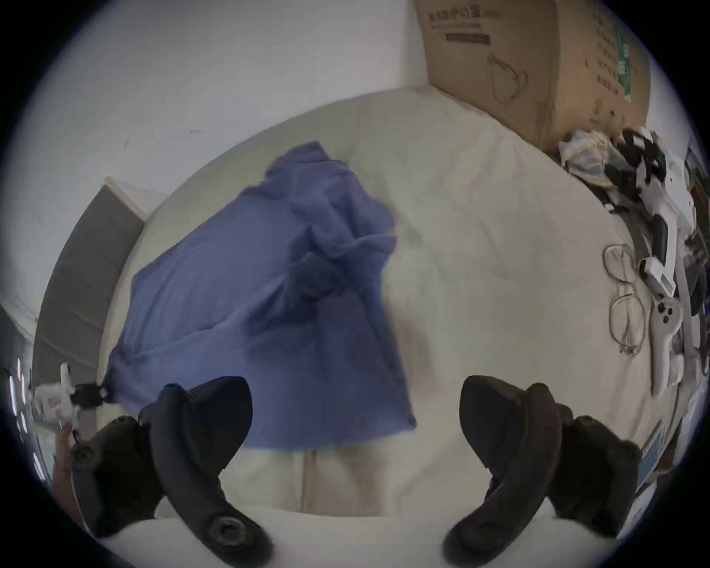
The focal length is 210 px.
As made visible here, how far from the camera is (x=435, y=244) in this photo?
195mm

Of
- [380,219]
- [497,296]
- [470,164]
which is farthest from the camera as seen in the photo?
[470,164]

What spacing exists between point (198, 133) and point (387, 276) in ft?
3.118

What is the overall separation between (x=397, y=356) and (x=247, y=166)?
0.544 metres

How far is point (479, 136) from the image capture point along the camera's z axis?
27.6 centimetres

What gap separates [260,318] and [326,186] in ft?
0.582

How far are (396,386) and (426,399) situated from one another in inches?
1.00

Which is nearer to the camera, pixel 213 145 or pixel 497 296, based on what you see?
pixel 497 296

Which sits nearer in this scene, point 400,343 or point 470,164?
point 400,343

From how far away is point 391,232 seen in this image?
0.214m

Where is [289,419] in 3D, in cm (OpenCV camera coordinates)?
(-5.3, 11.0, 14.3)

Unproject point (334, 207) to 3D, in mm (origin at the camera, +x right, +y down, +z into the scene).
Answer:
(-23, -91, 235)

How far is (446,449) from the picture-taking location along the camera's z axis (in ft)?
0.377

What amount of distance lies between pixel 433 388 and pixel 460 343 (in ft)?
0.134

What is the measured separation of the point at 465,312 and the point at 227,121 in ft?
3.110

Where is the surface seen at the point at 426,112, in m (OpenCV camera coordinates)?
(0.164, -0.392, 0.357)

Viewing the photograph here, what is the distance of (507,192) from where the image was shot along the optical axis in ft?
0.672

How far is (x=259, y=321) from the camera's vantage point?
0.680 ft

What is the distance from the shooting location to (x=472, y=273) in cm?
17.3

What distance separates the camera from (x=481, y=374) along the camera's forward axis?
134mm

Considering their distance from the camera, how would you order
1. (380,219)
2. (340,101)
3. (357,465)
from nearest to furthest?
(357,465)
(380,219)
(340,101)

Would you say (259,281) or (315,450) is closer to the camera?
(315,450)

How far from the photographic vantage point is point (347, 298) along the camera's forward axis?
6.92 inches
